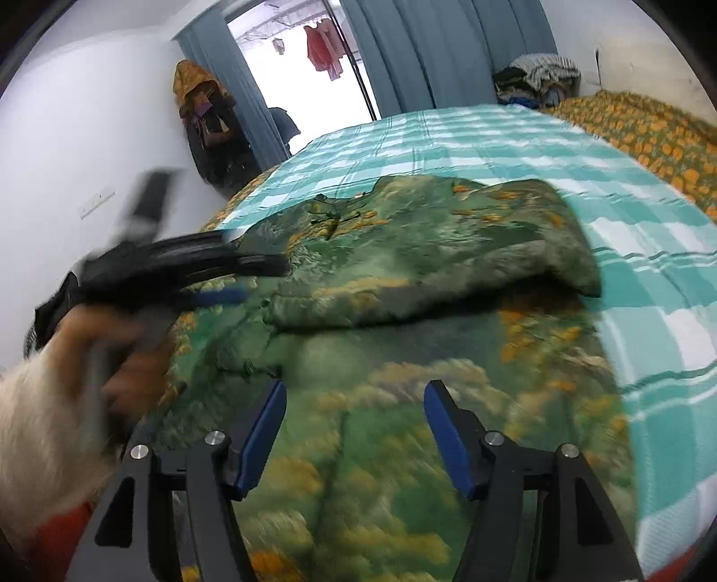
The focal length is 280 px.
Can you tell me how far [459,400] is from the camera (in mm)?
149

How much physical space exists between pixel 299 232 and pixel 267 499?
0.39 metres

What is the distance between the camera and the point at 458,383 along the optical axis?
0.16 meters

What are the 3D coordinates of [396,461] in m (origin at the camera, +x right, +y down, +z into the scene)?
(0.024, 0.082, 0.132)

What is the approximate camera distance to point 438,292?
0.672 ft

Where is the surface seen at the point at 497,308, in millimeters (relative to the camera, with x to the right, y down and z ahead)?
(110, -1, 190)

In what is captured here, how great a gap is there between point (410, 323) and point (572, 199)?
1.167ft

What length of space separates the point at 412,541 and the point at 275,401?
0.319ft

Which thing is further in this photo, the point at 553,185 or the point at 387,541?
the point at 553,185

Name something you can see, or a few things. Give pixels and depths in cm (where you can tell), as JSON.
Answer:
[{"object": "green jacket", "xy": [403, 403], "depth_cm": 15.8}, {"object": "orange-flowered quilt", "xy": [650, 130]}]

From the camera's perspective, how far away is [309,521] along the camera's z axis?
0.12 m

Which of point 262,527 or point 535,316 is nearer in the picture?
point 262,527

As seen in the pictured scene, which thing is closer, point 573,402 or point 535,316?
point 573,402

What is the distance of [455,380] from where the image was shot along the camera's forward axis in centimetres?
15.9

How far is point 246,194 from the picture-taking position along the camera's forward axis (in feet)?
2.93

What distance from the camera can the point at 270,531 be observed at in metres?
0.12

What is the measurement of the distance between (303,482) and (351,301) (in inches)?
5.56

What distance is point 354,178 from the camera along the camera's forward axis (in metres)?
0.60
